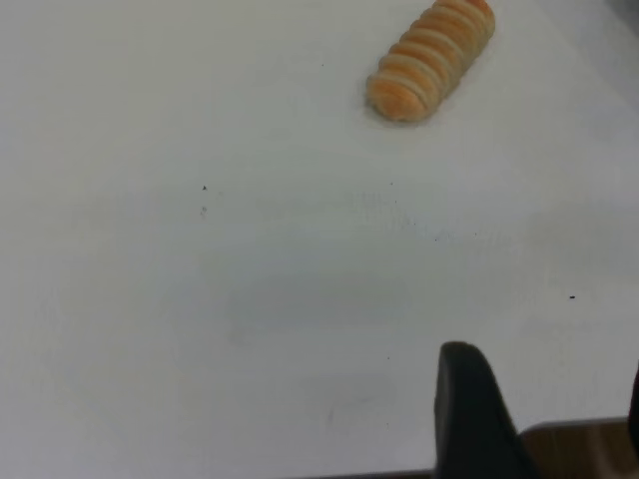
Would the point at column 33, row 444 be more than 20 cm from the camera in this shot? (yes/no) yes
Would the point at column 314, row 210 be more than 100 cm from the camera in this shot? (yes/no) no
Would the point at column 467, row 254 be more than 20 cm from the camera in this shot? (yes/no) yes
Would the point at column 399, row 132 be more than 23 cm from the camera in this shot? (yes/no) yes
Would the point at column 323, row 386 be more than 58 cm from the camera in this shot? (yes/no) no
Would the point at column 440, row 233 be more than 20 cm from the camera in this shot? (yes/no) yes
